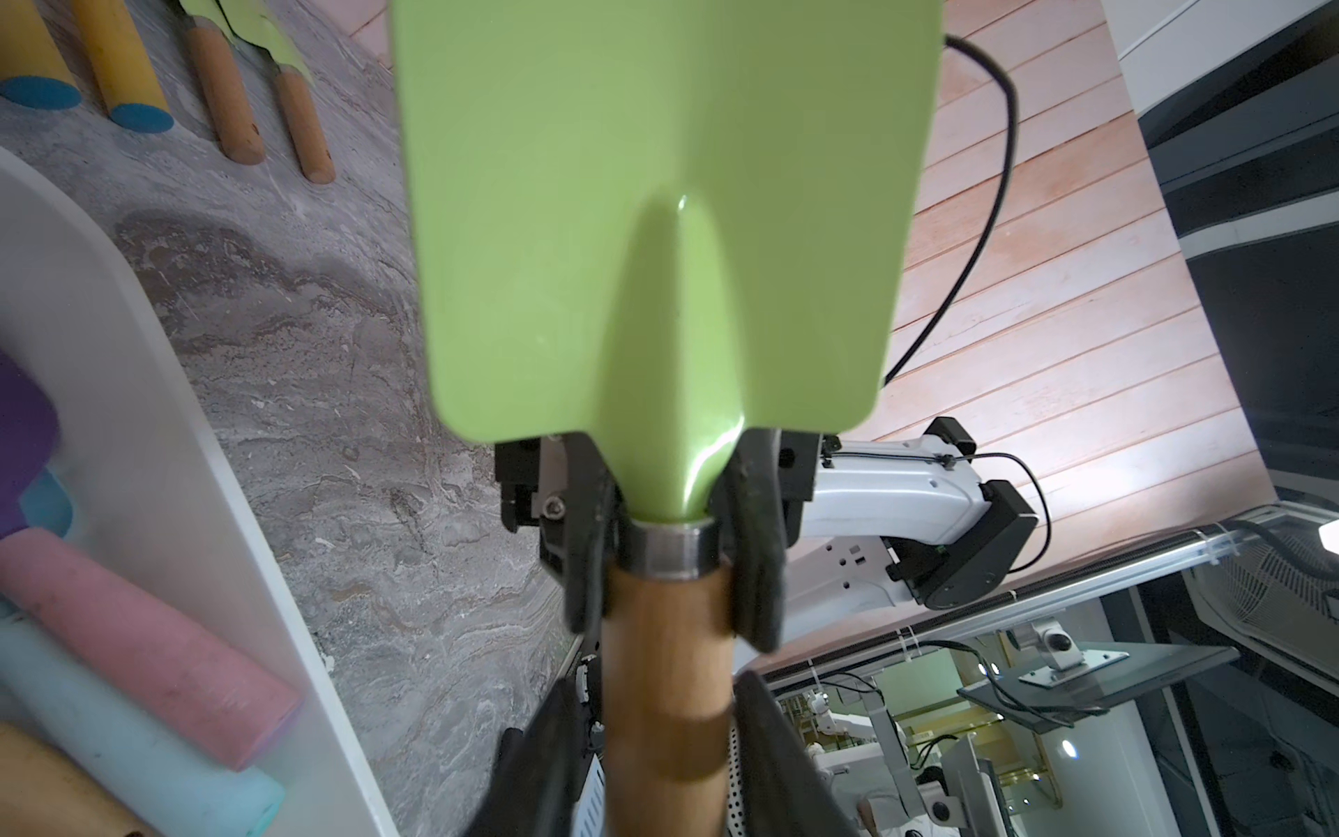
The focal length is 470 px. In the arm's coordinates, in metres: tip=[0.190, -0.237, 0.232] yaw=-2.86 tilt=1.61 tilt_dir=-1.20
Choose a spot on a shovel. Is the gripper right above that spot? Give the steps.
Shovel: pixel (662, 161)
Spot straight below the gripper: below the picture
Error right in the picture ≈ -0.080 m
Error up in the picture ≈ -0.007 m, after correcting for the viewing angle (in raw pixels, the point is above the landing spot)
Picture right, in the arm's axes = (cos(yaw), sin(yaw)) = (cos(-2.86), sin(-2.86)) = (-0.961, -0.278)
Picture up, in the arm's axes = (-sin(yaw), cos(yaw)) = (0.278, -0.961)
Move = error right × picture right + error up × picture up = -0.080 × (-0.961, -0.278) + (-0.007) × (0.278, -0.961) = (0.075, 0.029) m
Target = tip + move = (0.190, -0.237) + (0.075, 0.029) = (0.265, -0.208) m
Distance to move = √(0.075² + 0.029²) = 0.080 m
Lined up (within 0.02 m)? 0.080 ≥ 0.02, so no
